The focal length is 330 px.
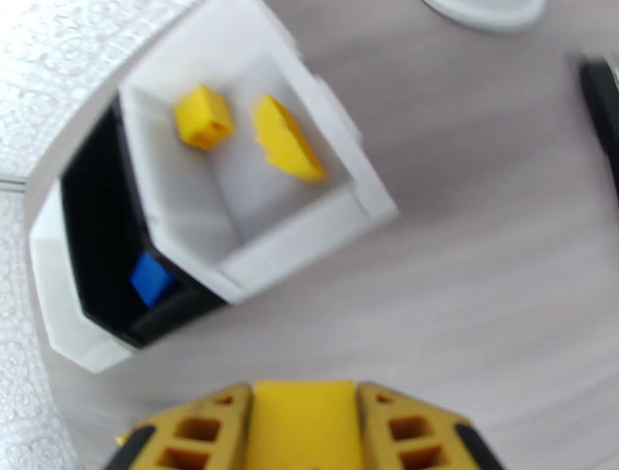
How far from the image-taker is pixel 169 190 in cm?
18.6

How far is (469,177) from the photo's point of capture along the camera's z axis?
0.18m

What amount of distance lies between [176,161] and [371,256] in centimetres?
14.6

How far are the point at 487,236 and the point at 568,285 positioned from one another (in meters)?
0.07

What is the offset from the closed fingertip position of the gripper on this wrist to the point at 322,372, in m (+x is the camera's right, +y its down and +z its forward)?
(0.008, 0.045, 0.122)

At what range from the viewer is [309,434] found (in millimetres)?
66

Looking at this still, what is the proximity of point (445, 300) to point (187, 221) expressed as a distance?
0.17m

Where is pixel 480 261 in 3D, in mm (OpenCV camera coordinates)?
(105, 14, 174)

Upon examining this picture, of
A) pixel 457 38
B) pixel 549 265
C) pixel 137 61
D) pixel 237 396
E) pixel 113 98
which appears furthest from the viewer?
pixel 137 61

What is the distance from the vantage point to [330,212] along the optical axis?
169 millimetres

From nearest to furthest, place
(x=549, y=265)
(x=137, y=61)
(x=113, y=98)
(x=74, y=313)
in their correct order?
(x=549, y=265) < (x=113, y=98) < (x=74, y=313) < (x=137, y=61)

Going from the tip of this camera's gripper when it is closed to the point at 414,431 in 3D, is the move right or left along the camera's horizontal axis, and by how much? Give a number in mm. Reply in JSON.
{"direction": "right", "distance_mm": 27}

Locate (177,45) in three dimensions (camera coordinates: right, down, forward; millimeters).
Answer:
(-93, -138, 185)

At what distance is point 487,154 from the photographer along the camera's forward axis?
172 millimetres

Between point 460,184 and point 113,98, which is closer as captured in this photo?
point 460,184

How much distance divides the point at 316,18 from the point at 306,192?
0.15m

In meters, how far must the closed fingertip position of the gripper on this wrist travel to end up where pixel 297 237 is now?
0.10

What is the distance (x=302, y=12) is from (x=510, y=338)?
0.963 feet

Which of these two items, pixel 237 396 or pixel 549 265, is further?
pixel 549 265

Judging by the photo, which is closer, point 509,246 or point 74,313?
point 509,246

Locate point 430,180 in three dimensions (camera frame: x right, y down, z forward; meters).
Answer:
(0.076, -0.036, 0.187)

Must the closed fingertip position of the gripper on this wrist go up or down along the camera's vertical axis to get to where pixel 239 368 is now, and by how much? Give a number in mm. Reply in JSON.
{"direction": "down", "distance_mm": 54}

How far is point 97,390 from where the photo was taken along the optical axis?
0.34 m

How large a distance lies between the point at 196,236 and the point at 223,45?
14.6 centimetres

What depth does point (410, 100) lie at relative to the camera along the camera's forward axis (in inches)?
7.55

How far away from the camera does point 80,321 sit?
295 millimetres

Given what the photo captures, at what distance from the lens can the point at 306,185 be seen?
21.8cm
